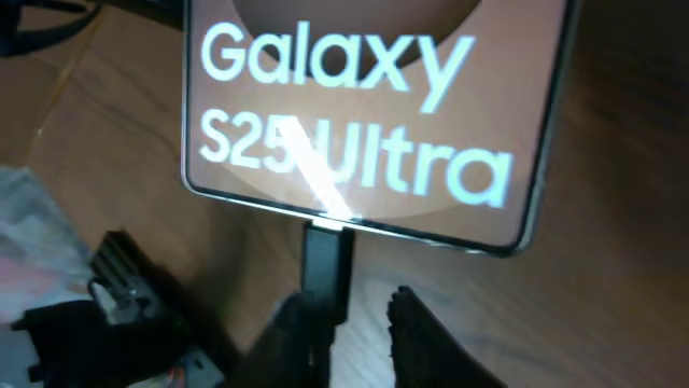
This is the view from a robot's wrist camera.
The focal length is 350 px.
how far do my fingers have to go to hit the phone, each way
Tell me briefly.

Move 1 cm right, 6 cm up and 0 cm back.

